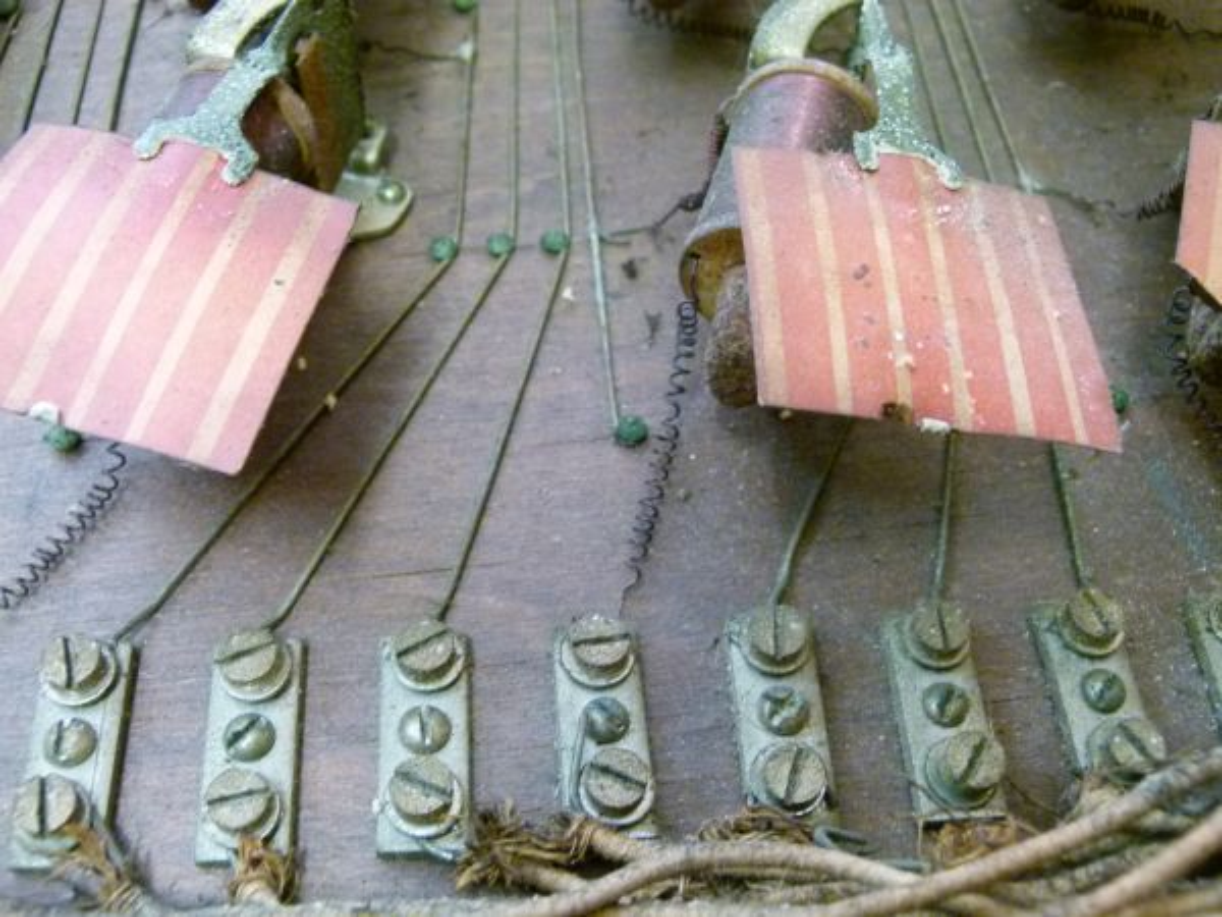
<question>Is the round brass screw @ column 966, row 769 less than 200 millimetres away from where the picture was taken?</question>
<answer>no</answer>
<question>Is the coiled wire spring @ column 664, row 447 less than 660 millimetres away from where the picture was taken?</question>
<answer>yes</answer>
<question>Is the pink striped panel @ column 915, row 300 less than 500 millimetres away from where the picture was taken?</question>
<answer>yes</answer>
